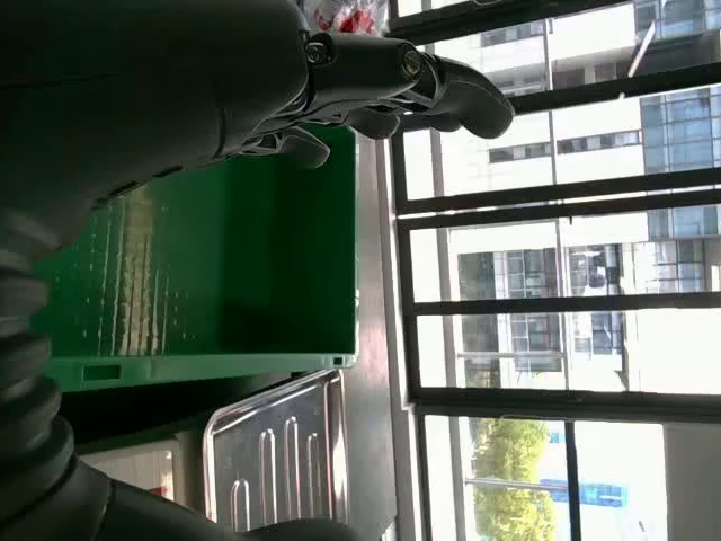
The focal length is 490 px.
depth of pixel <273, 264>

about 55.1 cm

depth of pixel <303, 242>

about 54.8 cm

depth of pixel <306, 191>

about 55.7 cm

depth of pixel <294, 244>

about 55.1 cm

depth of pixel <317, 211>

about 54.9 cm

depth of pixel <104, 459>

about 30.1 cm

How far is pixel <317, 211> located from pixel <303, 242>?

about 3.8 cm

